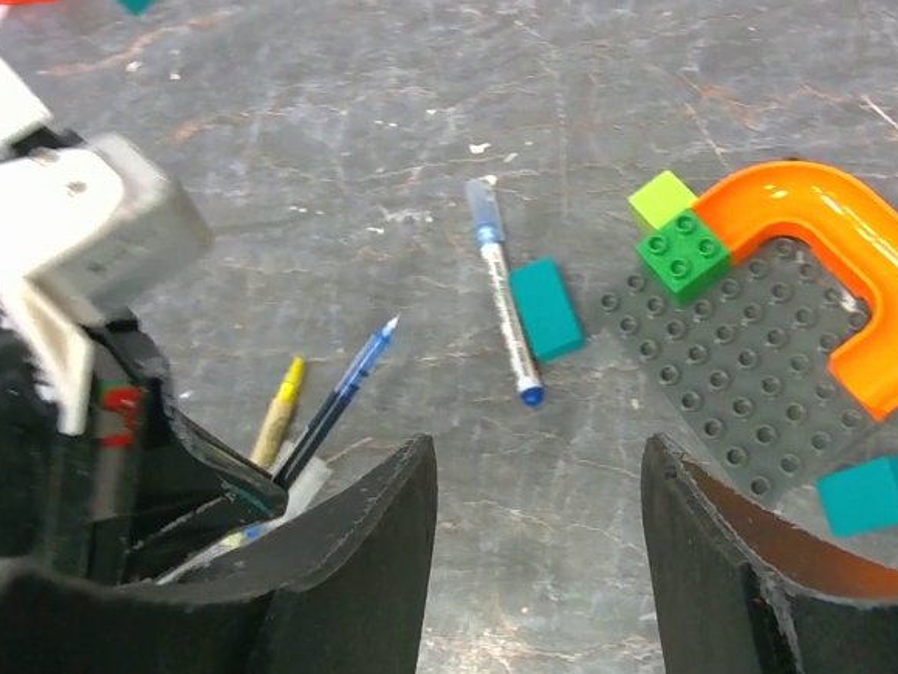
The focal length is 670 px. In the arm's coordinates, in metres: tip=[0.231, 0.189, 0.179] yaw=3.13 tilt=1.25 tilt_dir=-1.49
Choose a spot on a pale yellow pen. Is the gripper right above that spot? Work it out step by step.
Pale yellow pen: at (287, 395)
Where the gripper would land: (645, 531)
Gap right in the picture ~ -0.191 m
Gap up in the picture ~ 0.078 m
Picture right, in the arm's axes = (cos(yaw), sin(yaw)) = (cos(3.13), sin(3.13)) = (-1.000, 0.012)
Picture up, in the arm's axes = (-sin(yaw), cos(yaw)) = (-0.012, -1.000)
Move = gap right * picture right + gap up * picture up = -0.191 * (-1.000, 0.012) + 0.078 * (-0.012, -1.000) = (0.190, -0.080) m
Goal = tip + move = (0.231, 0.189) + (0.190, -0.080) = (0.421, 0.109) m
Distance to move = sqrt(0.190**2 + (-0.080)**2) = 0.206 m
Lined up (within 0.02 m)? 0.206 >= 0.02, so no
